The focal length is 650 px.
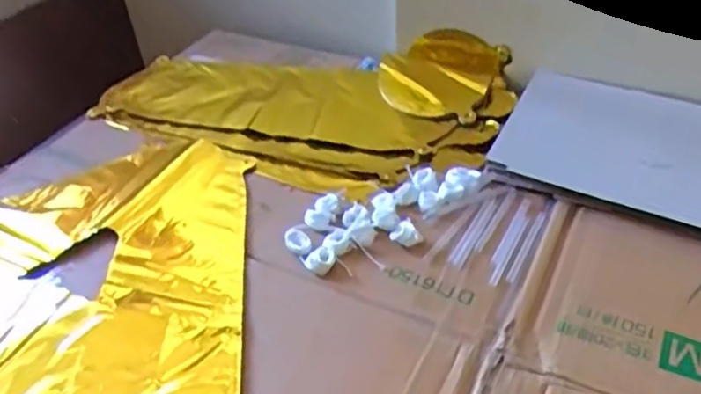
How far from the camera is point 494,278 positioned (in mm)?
475

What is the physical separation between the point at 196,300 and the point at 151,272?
5.5 cm

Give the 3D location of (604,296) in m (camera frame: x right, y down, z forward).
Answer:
(0.178, 0.070, 0.455)

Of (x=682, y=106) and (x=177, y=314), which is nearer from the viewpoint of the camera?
(x=177, y=314)

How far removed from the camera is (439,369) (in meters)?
0.41

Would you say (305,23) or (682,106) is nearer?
(682,106)

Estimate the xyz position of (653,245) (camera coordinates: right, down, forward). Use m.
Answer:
(0.230, 0.037, 0.495)

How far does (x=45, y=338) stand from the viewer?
44.6 centimetres

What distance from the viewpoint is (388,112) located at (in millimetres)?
649

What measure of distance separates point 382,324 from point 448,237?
0.326 ft

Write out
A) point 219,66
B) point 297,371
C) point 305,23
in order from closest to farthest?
1. point 297,371
2. point 219,66
3. point 305,23

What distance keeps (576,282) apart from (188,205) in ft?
1.05

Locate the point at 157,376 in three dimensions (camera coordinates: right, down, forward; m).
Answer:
(-0.124, 0.116, 0.418)

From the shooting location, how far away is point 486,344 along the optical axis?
0.43m

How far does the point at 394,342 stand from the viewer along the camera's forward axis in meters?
0.43

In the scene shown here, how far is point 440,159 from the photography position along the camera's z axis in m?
0.58

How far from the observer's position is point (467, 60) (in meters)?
0.70

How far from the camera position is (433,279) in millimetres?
480

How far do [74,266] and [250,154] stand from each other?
0.613 feet

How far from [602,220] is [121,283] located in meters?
0.38

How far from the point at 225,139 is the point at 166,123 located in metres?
0.08

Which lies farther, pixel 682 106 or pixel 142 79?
pixel 142 79

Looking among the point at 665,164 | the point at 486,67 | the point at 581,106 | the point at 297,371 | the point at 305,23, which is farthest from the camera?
the point at 305,23
